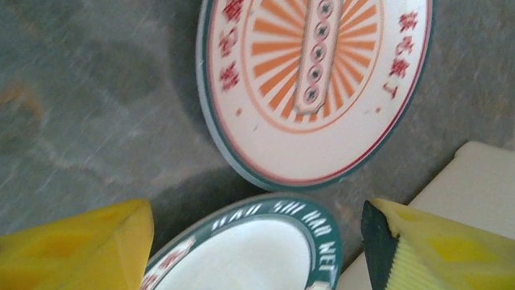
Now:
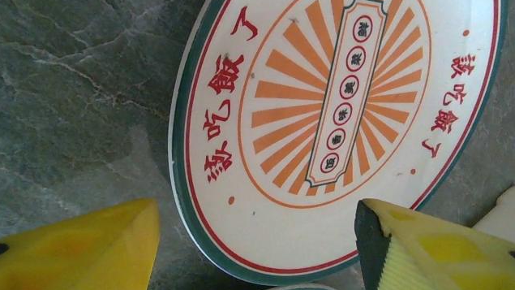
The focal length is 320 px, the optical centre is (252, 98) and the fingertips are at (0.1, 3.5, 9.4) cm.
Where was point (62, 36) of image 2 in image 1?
out of view
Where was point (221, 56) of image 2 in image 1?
out of view
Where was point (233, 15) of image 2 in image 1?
out of view
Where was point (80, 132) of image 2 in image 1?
[131, 47]
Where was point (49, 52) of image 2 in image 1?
out of view
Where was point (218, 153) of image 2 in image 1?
[229, 69]
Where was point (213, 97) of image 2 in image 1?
[225, 24]
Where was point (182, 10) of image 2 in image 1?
out of view
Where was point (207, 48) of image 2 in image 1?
out of view
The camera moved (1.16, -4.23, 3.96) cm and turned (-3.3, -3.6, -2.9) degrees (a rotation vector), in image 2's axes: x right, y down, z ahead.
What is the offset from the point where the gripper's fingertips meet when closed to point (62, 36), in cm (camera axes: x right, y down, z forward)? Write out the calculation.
Same point in image 1: out of view, so can't triangulate
Depth by eye ≈ 8.7 cm
Right of the camera = (x − centre x) × depth ÷ focal length = (62 − 252) × 8.7 ÷ 320 = -5.2 cm
Down from the camera = (y − centre y) × depth ÷ focal length = (36 − 98) × 8.7 ÷ 320 = -1.7 cm
Offset = (right, down, depth) − fingertips = (-5.2, -1.7, 8.7) − (0.1, 3.5, 9.4) = (-5.3, -5.2, -0.7) cm
Would closing now pinch that exact spot? no
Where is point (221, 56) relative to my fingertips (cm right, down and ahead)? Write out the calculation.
Same point in image 1: out of view, so can't triangulate
Depth by eye ≈ 9.9 cm
Right of the camera = (x − centre x) × depth ÷ focal length = (221 − 252) × 9.9 ÷ 320 = -1.0 cm
Down from the camera = (y − centre y) × depth ÷ focal length = (56 − 98) × 9.9 ÷ 320 = -1.3 cm
Offset = (right, down, depth) − fingertips = (-1.0, -1.3, 9.9) − (0.1, 3.5, 9.4) = (-1.1, -4.8, 0.5) cm
Would closing now pinch that exact spot? no
